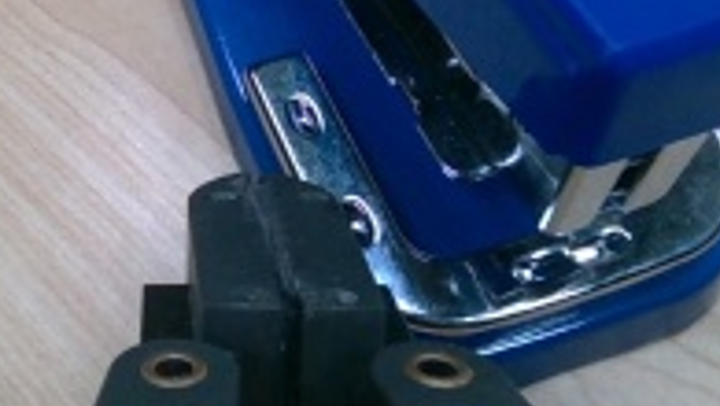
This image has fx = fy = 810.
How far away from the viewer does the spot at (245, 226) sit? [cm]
About 8.6 centimetres from the camera.

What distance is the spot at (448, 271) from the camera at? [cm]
Looks like 9.8 centimetres.

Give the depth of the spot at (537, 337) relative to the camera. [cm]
About 10.5 centimetres from the camera.

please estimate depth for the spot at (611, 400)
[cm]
About 11.1 centimetres from the camera.

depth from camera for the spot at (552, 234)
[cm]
Roughly 10.6 centimetres from the viewpoint.

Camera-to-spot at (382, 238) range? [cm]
Maybe 9.1 centimetres.

